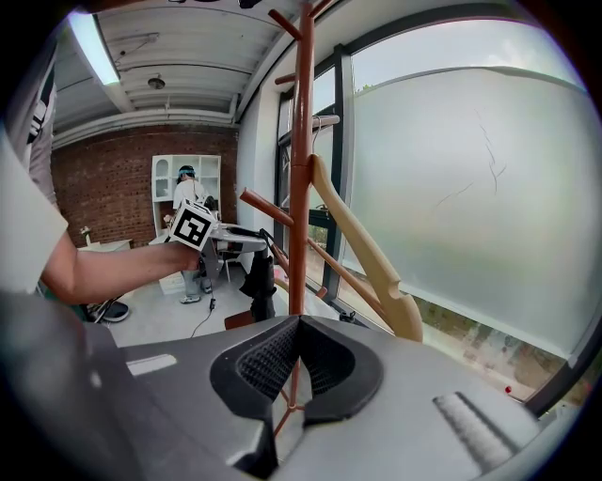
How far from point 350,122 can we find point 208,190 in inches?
81.69

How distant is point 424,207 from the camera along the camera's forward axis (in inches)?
22.44

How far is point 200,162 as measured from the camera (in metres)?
1.676

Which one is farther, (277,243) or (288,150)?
(277,243)

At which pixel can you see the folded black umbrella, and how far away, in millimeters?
[260,277], 349 millimeters

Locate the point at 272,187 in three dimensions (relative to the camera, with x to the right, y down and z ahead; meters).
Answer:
(-0.347, -0.651, 1.593)

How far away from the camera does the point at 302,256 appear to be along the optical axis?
0.246 m

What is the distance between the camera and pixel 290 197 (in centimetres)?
22.4

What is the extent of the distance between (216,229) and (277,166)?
154.4cm

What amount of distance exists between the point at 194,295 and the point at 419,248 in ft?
7.460

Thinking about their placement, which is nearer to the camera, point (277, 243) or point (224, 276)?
point (277, 243)

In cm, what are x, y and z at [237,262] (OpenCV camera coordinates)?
(-125.5, 39.0, 262.8)

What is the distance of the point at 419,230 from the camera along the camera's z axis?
609mm

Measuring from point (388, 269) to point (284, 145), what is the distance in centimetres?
173.0

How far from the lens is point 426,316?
0.601m

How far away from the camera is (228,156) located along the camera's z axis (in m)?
2.078

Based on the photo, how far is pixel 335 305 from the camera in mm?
1029

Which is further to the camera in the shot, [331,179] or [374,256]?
[331,179]
